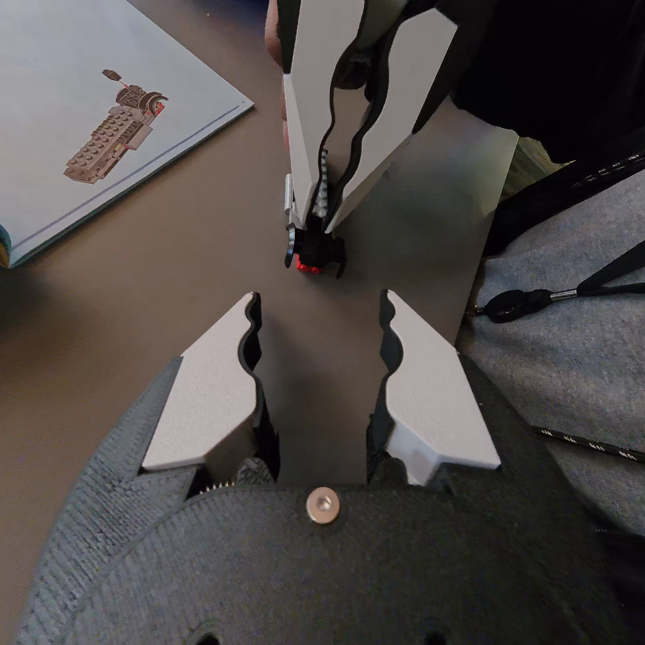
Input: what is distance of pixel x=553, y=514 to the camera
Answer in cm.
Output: roughly 5.2 centimetres
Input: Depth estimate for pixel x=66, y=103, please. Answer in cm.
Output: roughly 15.0 centimetres
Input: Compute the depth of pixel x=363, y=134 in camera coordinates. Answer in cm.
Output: roughly 13.2 centimetres
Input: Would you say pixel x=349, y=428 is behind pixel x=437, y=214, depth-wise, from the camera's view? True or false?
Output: false
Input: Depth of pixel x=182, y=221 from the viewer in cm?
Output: roughly 15.7 centimetres
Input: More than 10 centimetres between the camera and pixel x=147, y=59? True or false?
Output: true
